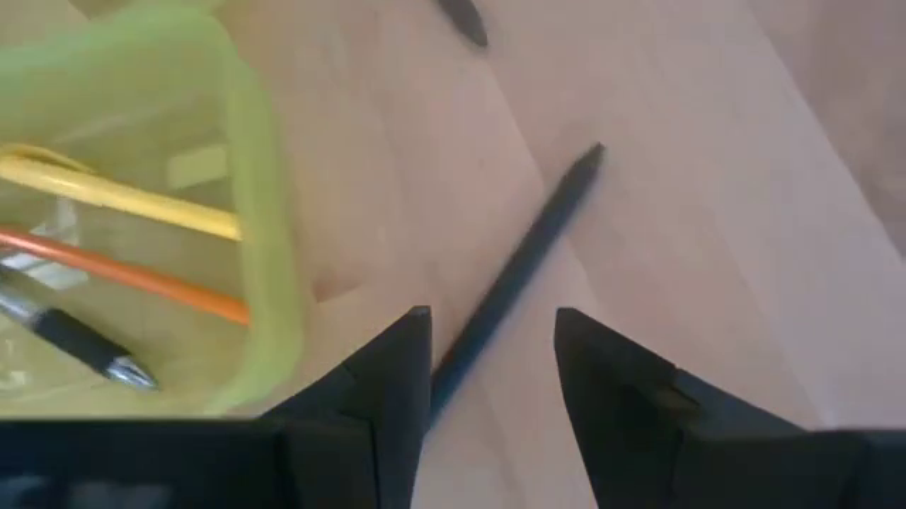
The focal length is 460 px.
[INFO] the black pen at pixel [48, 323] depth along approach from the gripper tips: 6cm.
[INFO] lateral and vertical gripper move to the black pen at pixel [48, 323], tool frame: Left: 16cm, down: 3cm.
